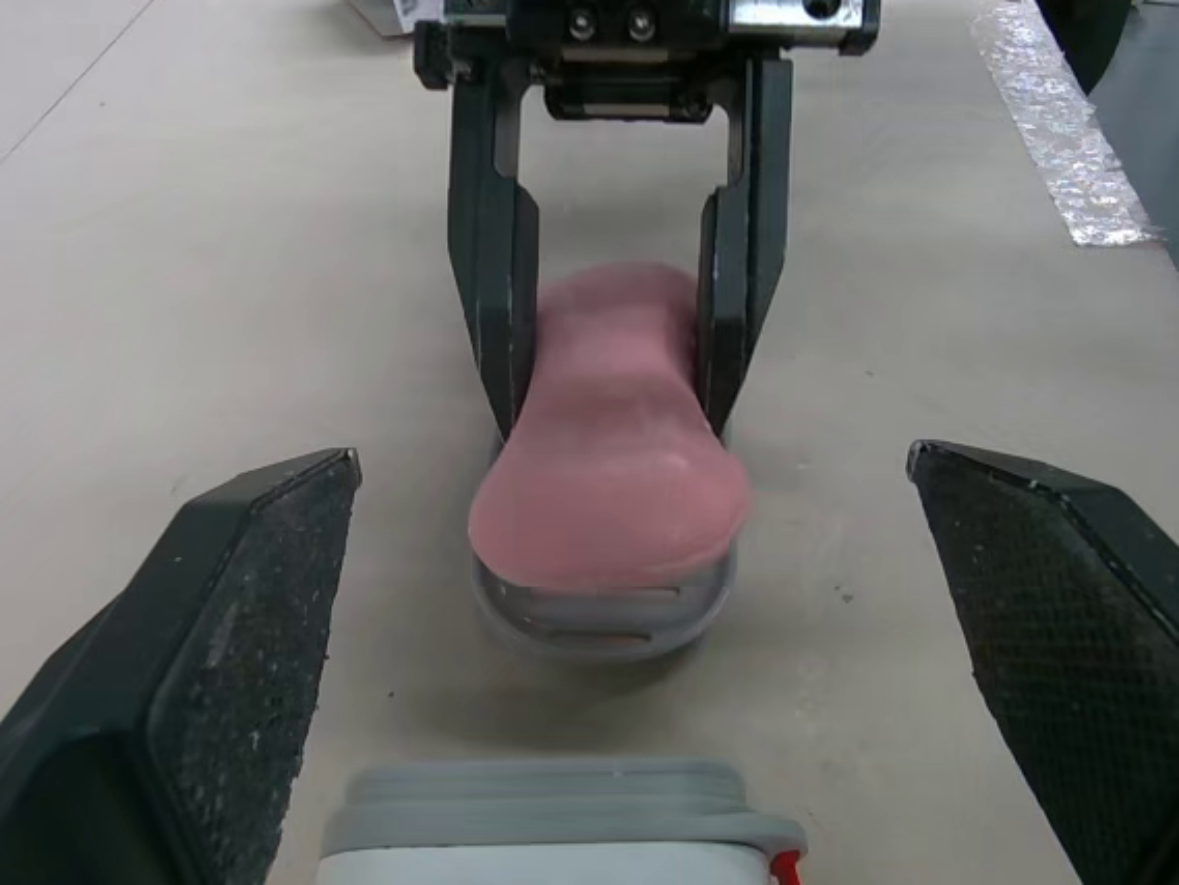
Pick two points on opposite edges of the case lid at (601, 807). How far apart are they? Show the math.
Real size ≈ 5.8 cm
Edges: (345, 806), (751, 808)
Size in the image = √((751 - 345)² + (808 - 806)²) = 406 px
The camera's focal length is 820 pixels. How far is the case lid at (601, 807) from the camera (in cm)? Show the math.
Depth = focal length · real size / size in the image = 820 · 5.8 / 406 = 11.7 cm
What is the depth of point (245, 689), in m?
0.07
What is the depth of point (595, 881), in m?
0.10
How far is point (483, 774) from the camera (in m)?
0.12
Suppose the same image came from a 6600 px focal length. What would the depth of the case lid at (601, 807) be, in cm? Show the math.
Depth = focal length · real size / size in the image = 6600 · 5.8 / 406 = 94.3 cm
